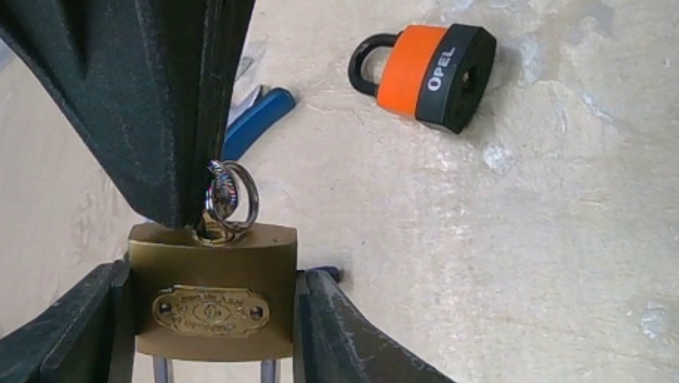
dist the surface at (28, 354) to the surface at (335, 119): 26.5 cm
depth reading for the surface at (446, 27): 31.4 cm
the surface at (335, 2) z-depth: 35.9 cm
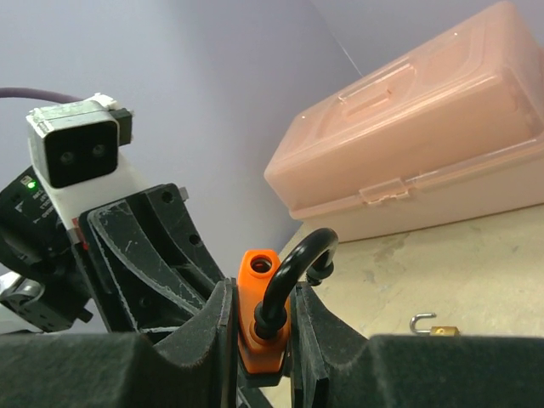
dist the surface at (433, 367) to the surface at (145, 263): 19.0 cm
depth reading for the surface at (407, 119): 46.4 cm
the surface at (499, 334) z-depth: 41.0 cm
